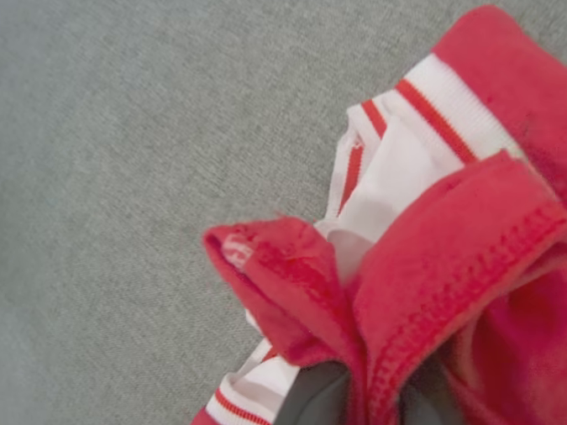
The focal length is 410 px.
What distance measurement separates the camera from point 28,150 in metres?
0.210

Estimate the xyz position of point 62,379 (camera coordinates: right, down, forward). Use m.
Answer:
(-0.092, 0.071, 0.190)

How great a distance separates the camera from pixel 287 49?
0.144m

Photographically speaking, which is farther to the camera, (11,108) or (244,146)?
(11,108)

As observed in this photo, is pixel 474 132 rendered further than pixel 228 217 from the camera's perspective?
No

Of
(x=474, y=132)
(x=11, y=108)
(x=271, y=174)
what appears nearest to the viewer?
(x=474, y=132)

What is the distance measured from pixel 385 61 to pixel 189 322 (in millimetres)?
109

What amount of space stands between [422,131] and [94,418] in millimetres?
171

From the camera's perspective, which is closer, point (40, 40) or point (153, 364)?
point (153, 364)

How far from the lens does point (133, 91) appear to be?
17.7 cm

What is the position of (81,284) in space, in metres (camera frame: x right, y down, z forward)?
(-0.080, 0.030, 0.184)

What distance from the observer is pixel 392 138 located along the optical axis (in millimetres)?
101

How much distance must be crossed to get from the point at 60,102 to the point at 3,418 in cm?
15.2

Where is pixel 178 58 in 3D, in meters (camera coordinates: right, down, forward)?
(-0.038, -0.057, 0.167)

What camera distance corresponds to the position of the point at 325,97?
5.28 inches

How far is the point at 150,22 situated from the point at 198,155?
63mm

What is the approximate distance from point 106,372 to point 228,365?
0.062 metres

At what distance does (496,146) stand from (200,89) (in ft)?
0.357

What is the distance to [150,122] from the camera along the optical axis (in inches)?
6.70

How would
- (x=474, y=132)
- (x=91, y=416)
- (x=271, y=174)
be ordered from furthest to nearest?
(x=91, y=416)
(x=271, y=174)
(x=474, y=132)

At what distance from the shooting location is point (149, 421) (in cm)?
16.1

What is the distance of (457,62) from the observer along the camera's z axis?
94 mm

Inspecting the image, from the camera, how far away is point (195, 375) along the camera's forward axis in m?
0.149
